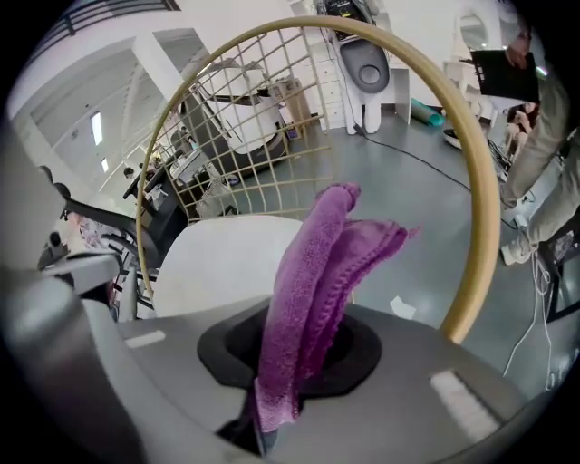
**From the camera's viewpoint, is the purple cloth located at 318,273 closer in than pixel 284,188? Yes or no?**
Yes

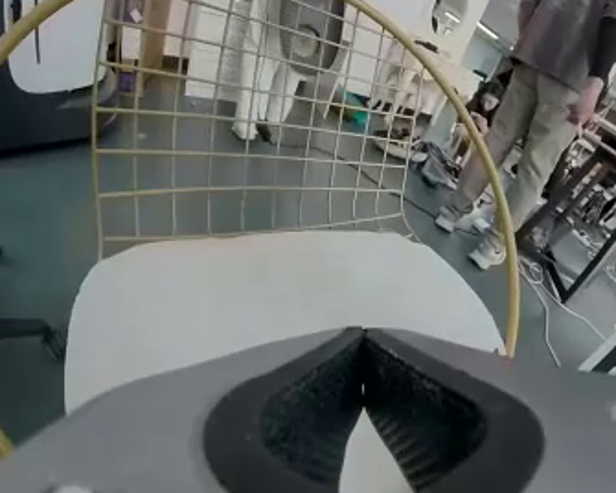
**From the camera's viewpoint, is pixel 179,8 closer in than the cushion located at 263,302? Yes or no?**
No

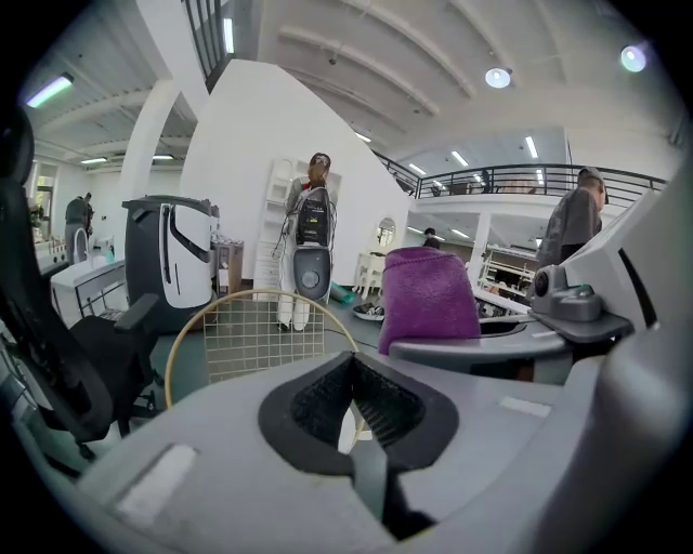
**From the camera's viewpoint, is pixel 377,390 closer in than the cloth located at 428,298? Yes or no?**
Yes

